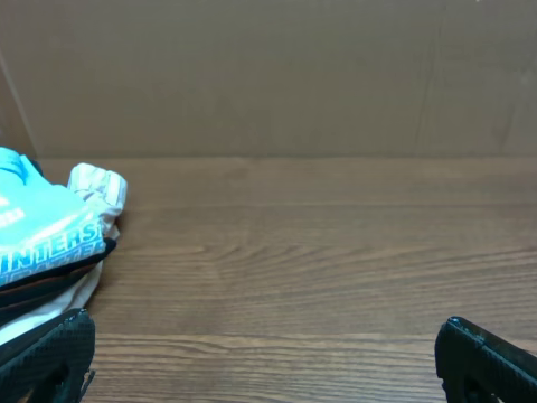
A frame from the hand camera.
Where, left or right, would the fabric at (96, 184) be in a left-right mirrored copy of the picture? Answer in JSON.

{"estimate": "right"}

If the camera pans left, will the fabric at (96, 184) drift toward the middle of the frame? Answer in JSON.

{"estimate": "yes"}

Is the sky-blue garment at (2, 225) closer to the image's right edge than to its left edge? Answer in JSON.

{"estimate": "no"}

